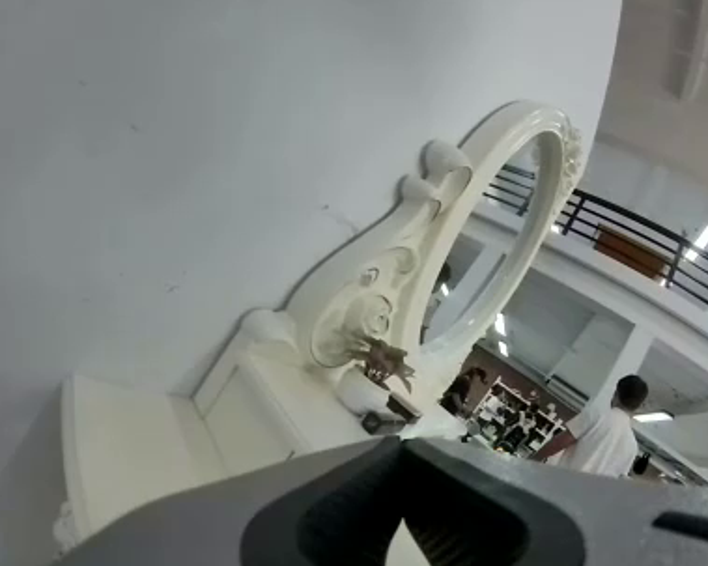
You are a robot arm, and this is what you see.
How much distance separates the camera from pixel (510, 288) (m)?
~0.737 m
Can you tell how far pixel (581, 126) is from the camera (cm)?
~68.3 cm
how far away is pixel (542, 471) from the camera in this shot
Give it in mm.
~62 mm
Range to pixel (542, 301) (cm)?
~307.5 cm
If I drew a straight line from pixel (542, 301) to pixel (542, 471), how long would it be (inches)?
~150.4 in
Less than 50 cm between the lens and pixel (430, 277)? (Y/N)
Y
